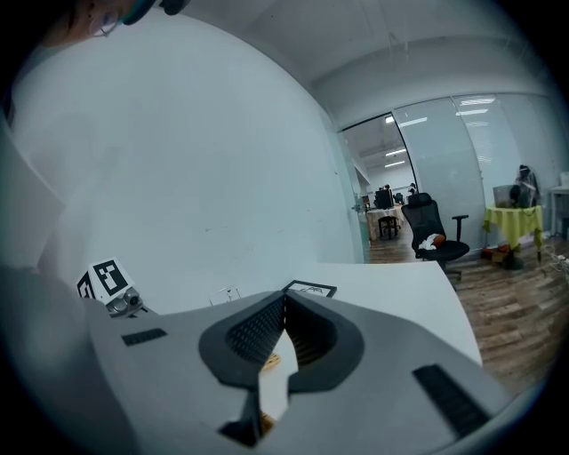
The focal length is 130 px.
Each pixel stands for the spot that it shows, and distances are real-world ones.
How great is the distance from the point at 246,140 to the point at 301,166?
392mm

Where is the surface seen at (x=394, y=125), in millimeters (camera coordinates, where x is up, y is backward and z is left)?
(2157, -2009, -2350)

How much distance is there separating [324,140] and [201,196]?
4.508ft

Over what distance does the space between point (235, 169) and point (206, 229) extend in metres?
0.232

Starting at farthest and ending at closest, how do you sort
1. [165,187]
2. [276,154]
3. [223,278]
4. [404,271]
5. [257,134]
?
[276,154] > [257,134] > [404,271] > [223,278] > [165,187]

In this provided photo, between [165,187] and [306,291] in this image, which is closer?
[165,187]

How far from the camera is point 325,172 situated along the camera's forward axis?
1.065m

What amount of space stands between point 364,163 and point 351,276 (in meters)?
3.740

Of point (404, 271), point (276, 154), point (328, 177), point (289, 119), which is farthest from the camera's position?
point (328, 177)

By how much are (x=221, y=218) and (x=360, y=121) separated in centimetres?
235.5

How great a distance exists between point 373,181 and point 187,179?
13.136 ft

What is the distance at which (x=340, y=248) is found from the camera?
106.5cm

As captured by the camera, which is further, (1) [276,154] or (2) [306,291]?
(1) [276,154]

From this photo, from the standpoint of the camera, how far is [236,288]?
1.232 feet

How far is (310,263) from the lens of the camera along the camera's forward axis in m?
0.698

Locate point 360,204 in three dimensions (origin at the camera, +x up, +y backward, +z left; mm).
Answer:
(237, -1415, -862)

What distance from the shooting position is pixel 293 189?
0.678 meters

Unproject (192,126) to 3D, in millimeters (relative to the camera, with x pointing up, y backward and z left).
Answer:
(318, -321, 298)

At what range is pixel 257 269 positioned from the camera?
44.5 cm

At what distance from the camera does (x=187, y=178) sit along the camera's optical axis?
1.021 feet

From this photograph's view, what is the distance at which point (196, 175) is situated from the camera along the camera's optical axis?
33.3cm

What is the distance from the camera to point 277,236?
54.1 cm

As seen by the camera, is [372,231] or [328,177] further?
[372,231]
